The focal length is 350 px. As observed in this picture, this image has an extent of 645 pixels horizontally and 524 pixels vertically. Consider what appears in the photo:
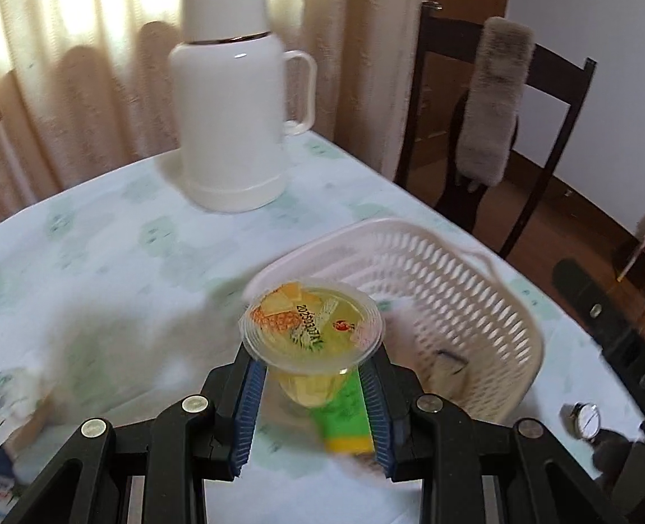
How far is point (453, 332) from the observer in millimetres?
254

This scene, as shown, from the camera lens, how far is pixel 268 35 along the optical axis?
27.7cm

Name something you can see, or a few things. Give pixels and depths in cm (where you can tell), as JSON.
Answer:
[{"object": "white thermos jug", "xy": [234, 92], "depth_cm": 28.1}, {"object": "clear jelly cup", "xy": [311, 331]}, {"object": "white slotted basket", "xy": [477, 300], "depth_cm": 23.5}, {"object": "green packet", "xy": [343, 416], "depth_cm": 15.6}, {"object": "dark chair", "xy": [555, 82], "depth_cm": 50.7}, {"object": "small watch", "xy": [583, 421], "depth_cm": 20.0}]

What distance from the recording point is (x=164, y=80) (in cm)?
74.3

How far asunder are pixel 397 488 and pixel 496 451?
16.2 centimetres

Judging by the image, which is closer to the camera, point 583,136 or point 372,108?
point 372,108

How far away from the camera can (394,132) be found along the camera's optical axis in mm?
1233

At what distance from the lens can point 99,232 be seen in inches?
13.05

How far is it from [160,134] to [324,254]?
0.79 m

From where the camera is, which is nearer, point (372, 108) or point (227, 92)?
point (227, 92)

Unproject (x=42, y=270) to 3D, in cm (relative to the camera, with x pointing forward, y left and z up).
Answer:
(28.5, 30.5, -1.3)

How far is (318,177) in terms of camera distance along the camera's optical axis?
1.394 feet

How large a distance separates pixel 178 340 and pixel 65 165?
662 mm

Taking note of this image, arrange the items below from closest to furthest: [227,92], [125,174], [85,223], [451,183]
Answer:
[227,92]
[85,223]
[125,174]
[451,183]

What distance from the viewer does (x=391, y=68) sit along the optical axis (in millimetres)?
1015

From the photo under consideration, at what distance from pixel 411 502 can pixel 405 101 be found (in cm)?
129.9

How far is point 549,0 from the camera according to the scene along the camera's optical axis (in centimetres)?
119.9

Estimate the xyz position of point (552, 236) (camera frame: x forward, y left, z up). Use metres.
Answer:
(1.603, -1.280, 0.128)
